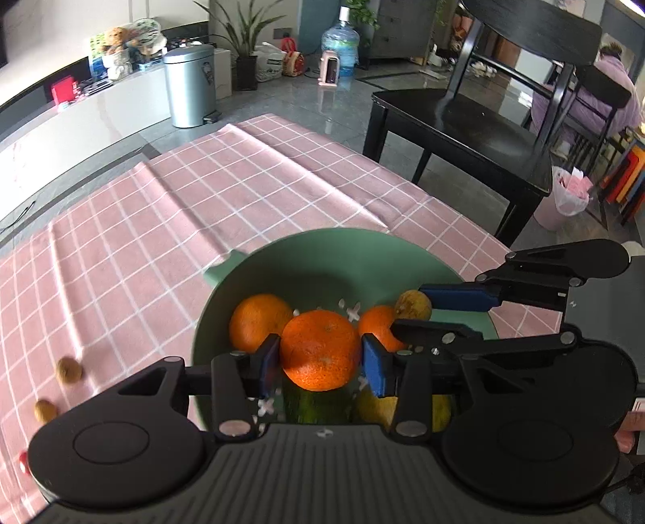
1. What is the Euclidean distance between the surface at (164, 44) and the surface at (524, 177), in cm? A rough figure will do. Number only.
176
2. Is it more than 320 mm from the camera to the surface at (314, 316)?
No.
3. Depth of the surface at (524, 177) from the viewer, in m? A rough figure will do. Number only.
0.45
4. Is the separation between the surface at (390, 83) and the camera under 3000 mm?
Yes.
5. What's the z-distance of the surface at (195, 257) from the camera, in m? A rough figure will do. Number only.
0.30
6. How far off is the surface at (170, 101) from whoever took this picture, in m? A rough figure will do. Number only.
1.19
